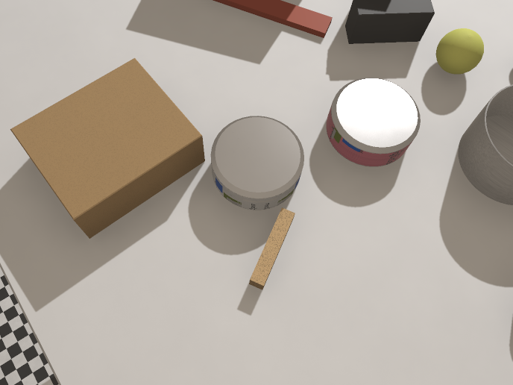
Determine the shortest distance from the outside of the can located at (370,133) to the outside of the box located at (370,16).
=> 69mm
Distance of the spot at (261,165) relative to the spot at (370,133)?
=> 107mm
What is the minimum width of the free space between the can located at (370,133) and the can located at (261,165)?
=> 37mm
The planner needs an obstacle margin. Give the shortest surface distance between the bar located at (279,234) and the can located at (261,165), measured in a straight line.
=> 7mm
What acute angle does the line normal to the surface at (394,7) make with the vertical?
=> 0 deg
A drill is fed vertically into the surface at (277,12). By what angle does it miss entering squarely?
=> 1 deg
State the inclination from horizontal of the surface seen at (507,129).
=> 0 deg
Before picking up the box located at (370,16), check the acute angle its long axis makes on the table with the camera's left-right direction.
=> 4 deg
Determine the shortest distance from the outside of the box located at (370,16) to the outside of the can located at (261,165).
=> 146mm
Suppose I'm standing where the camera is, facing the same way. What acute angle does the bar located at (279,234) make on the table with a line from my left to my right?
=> 67 deg
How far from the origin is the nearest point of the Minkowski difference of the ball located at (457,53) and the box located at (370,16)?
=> 21mm
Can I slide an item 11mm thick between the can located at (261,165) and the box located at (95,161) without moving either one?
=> no
